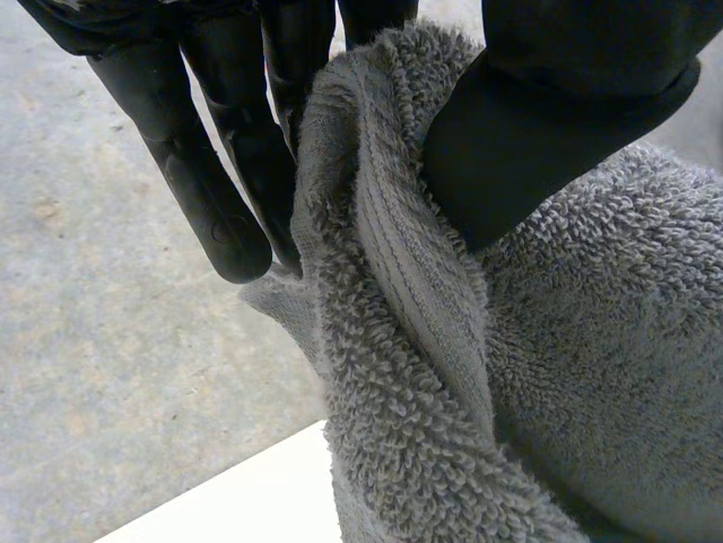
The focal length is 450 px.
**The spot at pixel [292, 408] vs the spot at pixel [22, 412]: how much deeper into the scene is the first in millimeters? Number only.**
126

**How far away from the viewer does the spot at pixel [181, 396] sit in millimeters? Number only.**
603

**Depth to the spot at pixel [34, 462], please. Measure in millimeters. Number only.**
536

